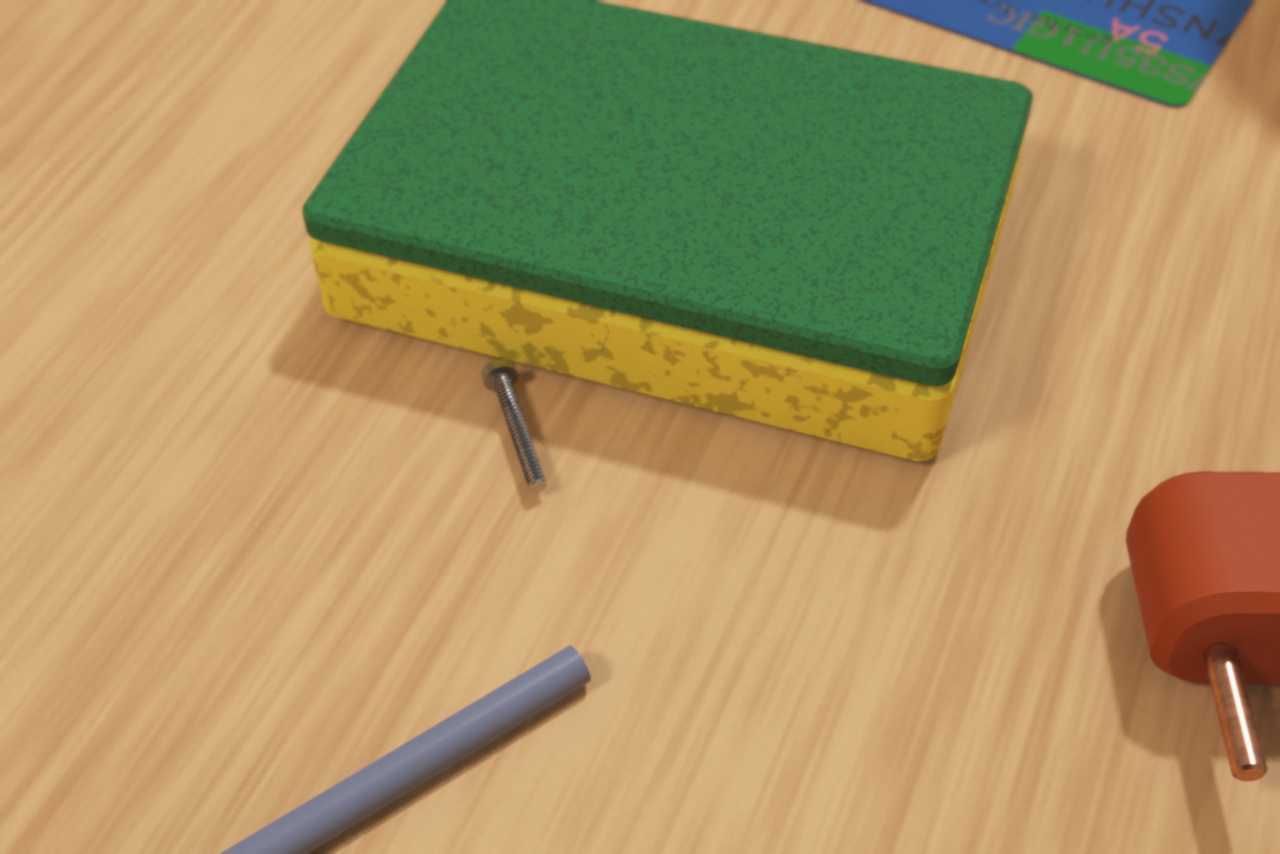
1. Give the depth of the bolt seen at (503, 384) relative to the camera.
25.2 centimeters
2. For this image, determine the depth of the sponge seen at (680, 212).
24.8 centimeters
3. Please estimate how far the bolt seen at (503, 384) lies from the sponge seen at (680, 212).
3.9 centimeters
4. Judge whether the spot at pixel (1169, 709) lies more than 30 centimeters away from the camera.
no
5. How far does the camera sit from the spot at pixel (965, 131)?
26.0 centimeters
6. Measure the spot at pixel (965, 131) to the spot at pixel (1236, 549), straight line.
8.6 centimeters
